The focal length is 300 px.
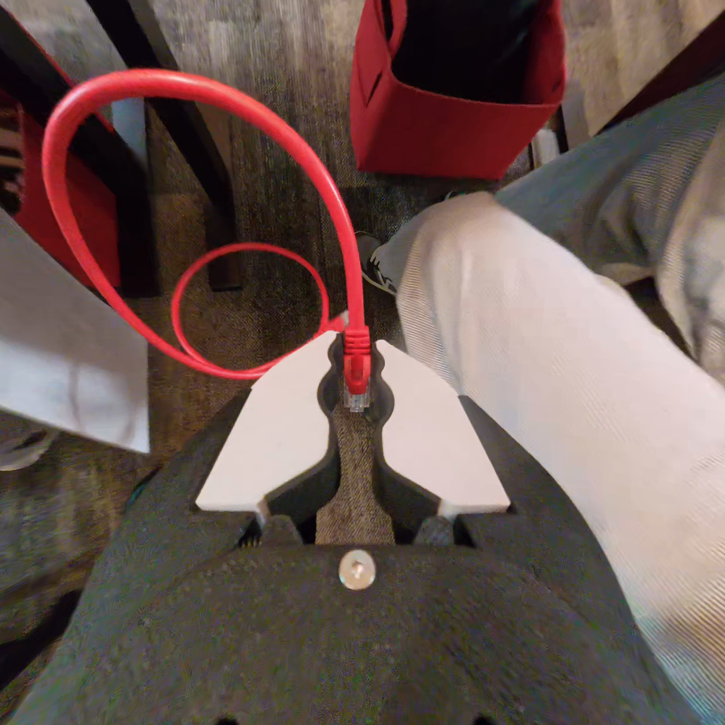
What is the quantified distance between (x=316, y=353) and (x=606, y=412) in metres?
0.224

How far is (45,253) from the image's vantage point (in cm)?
45.1

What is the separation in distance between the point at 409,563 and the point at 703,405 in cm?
27.9

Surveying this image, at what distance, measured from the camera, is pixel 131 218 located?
0.767 metres

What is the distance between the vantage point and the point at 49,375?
408mm

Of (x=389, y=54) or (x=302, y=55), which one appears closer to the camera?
(x=389, y=54)

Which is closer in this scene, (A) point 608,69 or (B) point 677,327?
(B) point 677,327

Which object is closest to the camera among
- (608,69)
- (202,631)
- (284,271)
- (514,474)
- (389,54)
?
(202,631)

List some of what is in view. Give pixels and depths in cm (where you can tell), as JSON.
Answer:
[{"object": "red cord", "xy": [164, 84]}, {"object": "red bin", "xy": [451, 129], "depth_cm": 67.9}, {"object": "pale trouser leg", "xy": [549, 372], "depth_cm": 23.8}, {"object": "pale panel", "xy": [58, 353], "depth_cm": 42.9}]

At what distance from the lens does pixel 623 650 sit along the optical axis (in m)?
0.045

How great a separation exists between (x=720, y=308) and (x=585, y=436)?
0.219 meters

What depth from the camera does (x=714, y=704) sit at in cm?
17.8

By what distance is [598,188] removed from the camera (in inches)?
15.19

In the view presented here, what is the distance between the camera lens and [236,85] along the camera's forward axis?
33.19 inches

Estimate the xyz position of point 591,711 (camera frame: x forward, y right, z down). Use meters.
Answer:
(0.037, 0.028, 0.043)

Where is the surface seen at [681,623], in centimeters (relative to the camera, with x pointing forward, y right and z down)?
(18.4, 19.3, 15.8)

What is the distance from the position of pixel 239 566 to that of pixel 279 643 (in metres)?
0.013

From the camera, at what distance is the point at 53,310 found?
0.442 m
